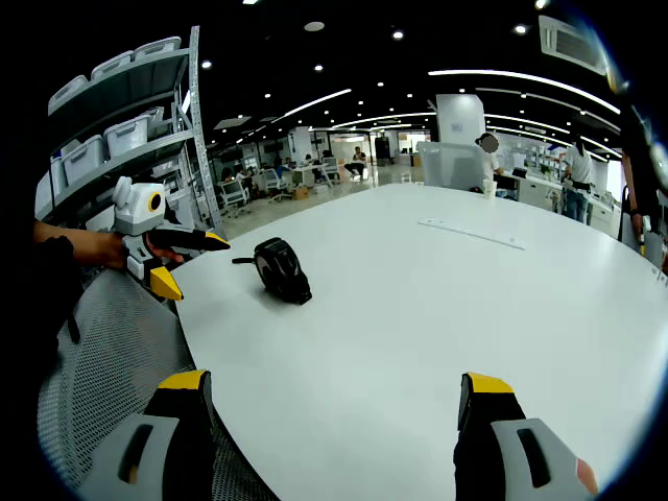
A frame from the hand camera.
[request] which one is more distant the surface at column 338, row 263 or the tape measure at column 281, row 268
[reply] surface at column 338, row 263
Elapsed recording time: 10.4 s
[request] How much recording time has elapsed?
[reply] The elapsed recording time is 10.4 s.
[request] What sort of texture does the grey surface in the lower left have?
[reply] It has a fine mesh texture.
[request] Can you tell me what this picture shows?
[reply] A wide-angle view from a gripper shows a white table with a black tape measure and a ruler-like strip on it, another hand-held gripper at the left, and a large open office with people behind.
[request] What's the camera's distance to the surface at column 474, row 109 (cm)? Roughly is fine. Digits only.
[reply] 321
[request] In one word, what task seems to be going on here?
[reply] Grasping
